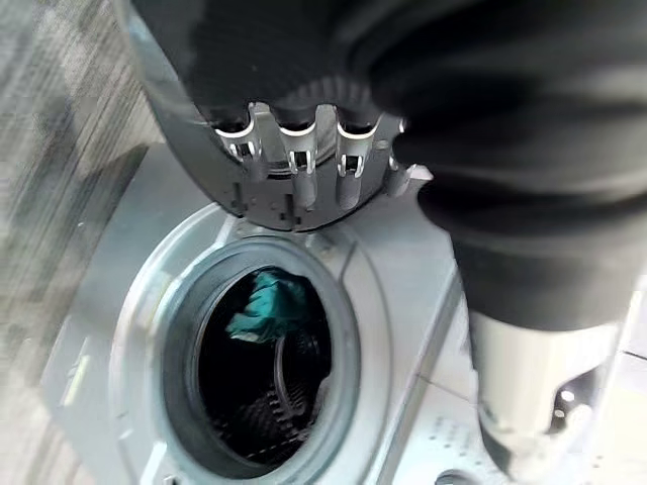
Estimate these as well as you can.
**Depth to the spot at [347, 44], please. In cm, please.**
approx. 6.0 cm

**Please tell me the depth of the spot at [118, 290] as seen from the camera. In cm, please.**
approx. 49.2 cm

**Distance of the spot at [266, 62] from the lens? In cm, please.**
approx. 7.2 cm

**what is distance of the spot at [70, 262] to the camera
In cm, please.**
approx. 55.2 cm

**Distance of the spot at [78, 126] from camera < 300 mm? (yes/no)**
no

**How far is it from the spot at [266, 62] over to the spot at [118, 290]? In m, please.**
approx. 0.534 m

